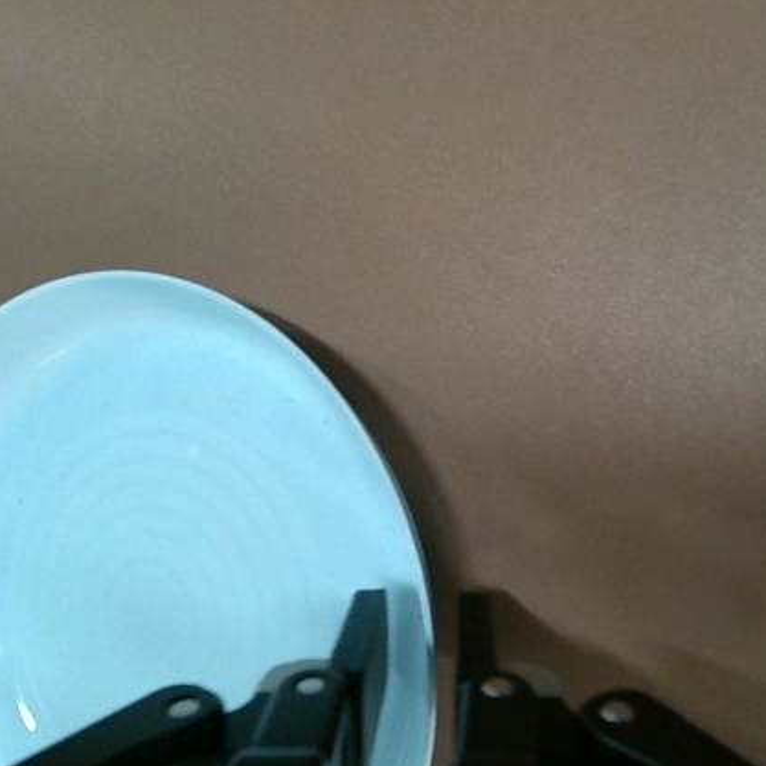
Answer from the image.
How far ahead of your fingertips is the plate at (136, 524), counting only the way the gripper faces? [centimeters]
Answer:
2.9cm
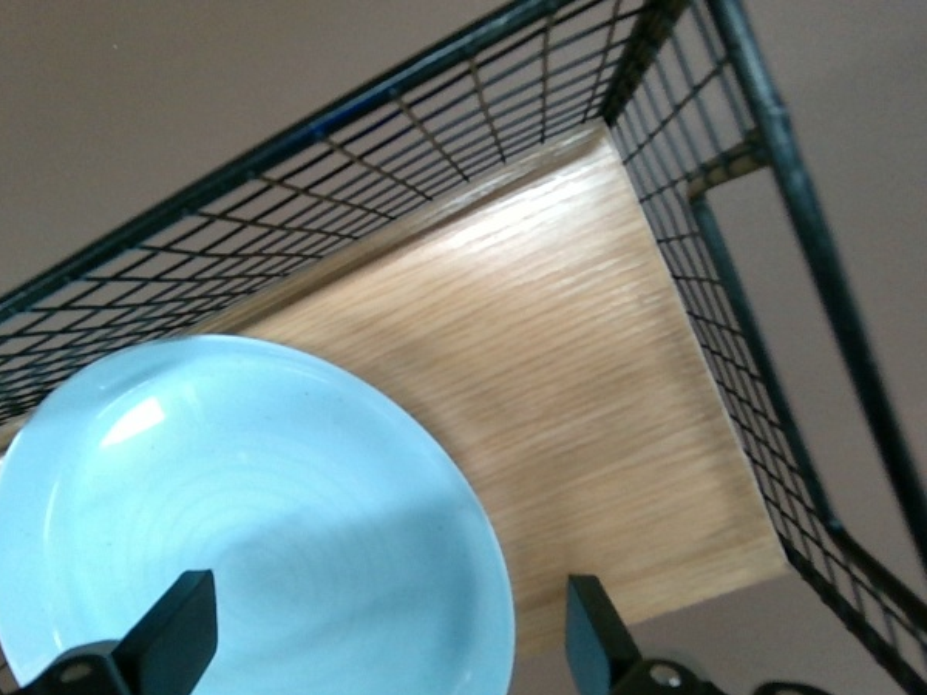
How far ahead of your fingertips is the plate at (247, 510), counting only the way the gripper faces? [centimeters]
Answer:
4.2cm
